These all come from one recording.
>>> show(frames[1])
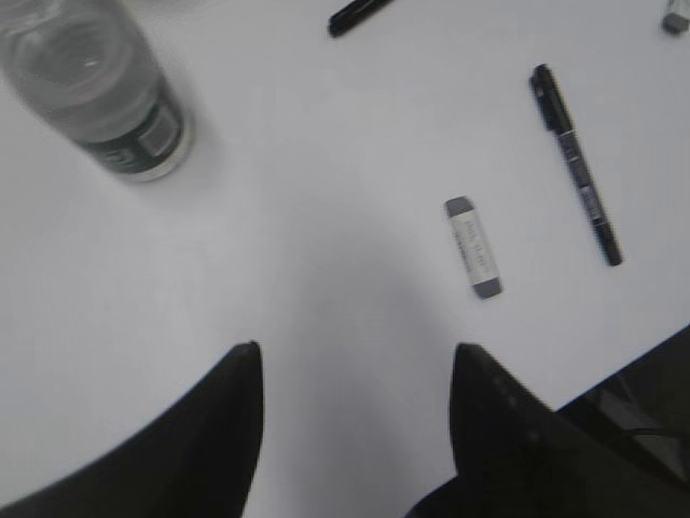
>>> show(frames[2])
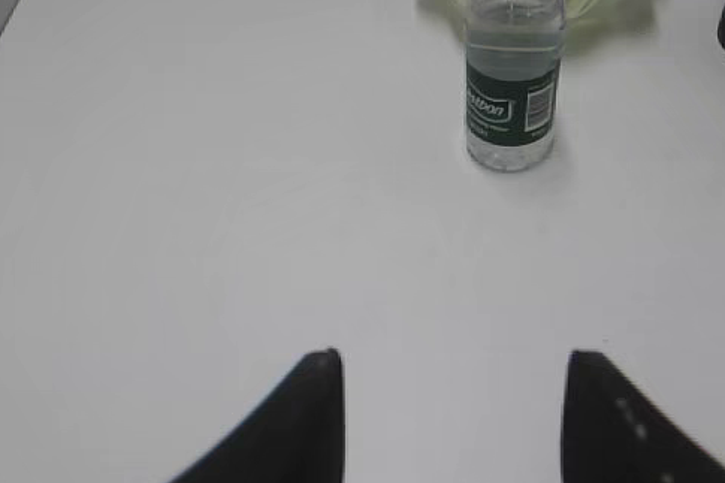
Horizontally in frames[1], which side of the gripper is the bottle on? left
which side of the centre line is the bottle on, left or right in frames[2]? right
